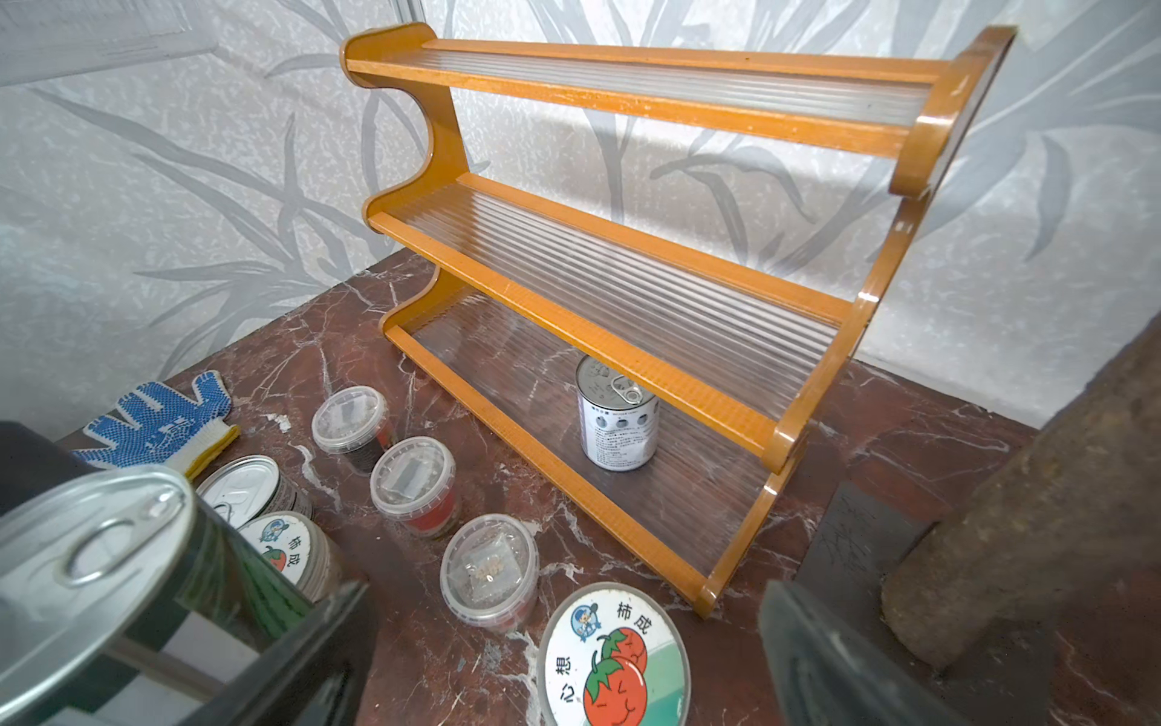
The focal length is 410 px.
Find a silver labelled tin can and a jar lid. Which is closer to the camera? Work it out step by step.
Silver labelled tin can: at (618, 406), depth: about 33.0 cm
Jar lid: at (614, 661), depth: about 22.6 cm
Compare the depths: 22.6 < 33.0
Closer to the camera: jar lid
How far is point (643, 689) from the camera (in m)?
0.216
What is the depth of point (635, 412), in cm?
33.2
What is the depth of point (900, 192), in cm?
16.6
